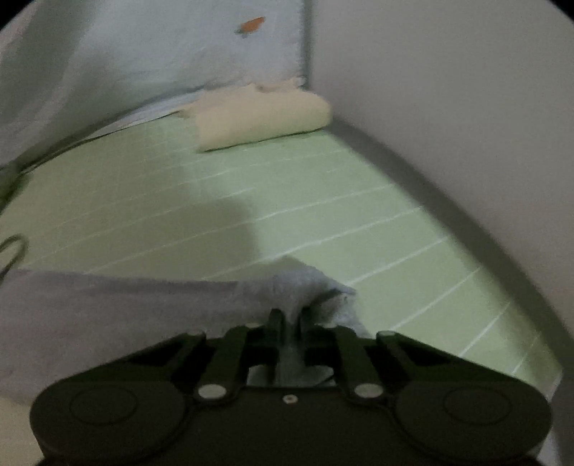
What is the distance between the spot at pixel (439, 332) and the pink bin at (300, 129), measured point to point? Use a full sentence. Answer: I'd need a view that shows the pink bin, and this one doesn't.
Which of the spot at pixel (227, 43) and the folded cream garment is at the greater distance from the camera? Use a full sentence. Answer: When the spot at pixel (227, 43) and the folded cream garment are compared by camera distance, the farther is the spot at pixel (227, 43).
